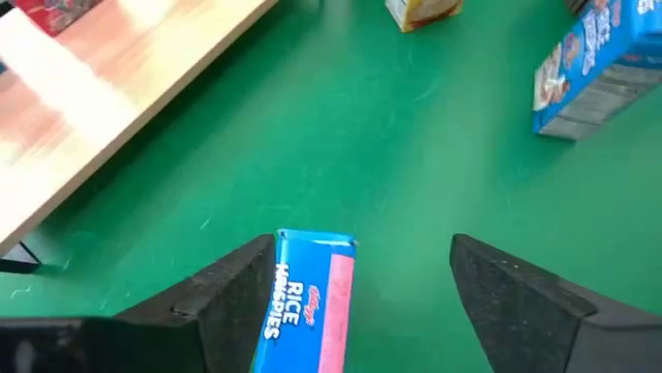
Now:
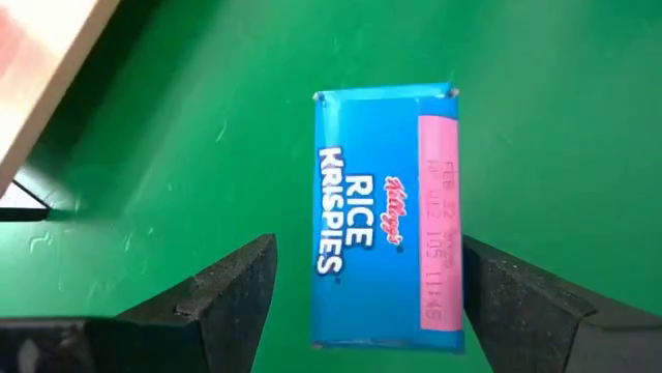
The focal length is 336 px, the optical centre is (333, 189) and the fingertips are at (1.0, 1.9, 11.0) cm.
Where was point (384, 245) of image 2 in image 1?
[304, 325]
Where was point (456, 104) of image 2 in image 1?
[355, 249]
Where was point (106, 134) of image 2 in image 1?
[108, 208]
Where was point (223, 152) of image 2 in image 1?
[203, 237]
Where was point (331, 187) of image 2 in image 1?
[279, 286]
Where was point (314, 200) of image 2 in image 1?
[269, 293]
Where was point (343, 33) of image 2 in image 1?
[310, 166]
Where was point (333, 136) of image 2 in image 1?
[285, 257]
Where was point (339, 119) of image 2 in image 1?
[290, 249]
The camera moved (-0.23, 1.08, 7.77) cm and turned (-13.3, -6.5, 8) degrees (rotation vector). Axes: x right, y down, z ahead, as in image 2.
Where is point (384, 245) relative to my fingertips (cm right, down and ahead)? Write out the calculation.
In image 1: (304, 325)
Lens distortion: small
With the camera's turn undone = (304, 325) rotated by (13.3, 6.5, -8) degrees = (356, 241)
Parallax in x = 356 − 384 = -28 px
Pixels from centre = 356 − 333 = 23 px
Depth = (focal length × move right − pixels from centre × move ahead) / parallax = (336 × (-0.23) − 23 × 7.77) / (-28) = (-77.28 − 178.71) / (-28) = -255.99 / (-28) = 9.1 cm
Right of the camera = (x − centre x) × depth / focal length = (384 − 333) × 9.1 / 336 = 1.4 cm
Down from the camera = (y − centre y) × depth / focal length = (245 − 189) × 9.1 / 336 = 1.5 cm
From the fingertips = (right, down, depth) − fingertips = (1.4, 1.5, 9.1) − (1.0, 1.9, 11.0) = (0.4, -0.4, -1.9) cm
Between the fingers? yes
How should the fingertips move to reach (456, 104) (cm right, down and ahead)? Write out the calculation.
In image 1: (355, 249)
Lens distortion: small
With the camera's turn undone = (355, 249) rotated by (13.3, 6.5, -8) degrees = (396, 165)
Parallax in y = 165 − 104 = 61 px
Pixels from centre = 165 − 189 = -24 px
Depth = (focal length × move down − pixels from centre × move ahead) / parallax = (336 × 1.08 − (-24) × 7.77) / 61 = (362.88 − (-186.48)) / 61 = 549.36 / 61 = 9.0 cm
Right of the camera = (x − centre x) × depth / focal length = (456 − 333) × 9.0 / 336 = 3.3 cm
Down from the camera = (y − centre y) × depth / focal length = (104 − 189) × 9.0 / 336 = -2.3 cm
From the fingertips = (right, down, depth) − fingertips = (3.3, -2.3, 9.0) − (1.0, 1.9, 11.0) = (2.3, -4.2, -2.0) cm
Between the fingers? no
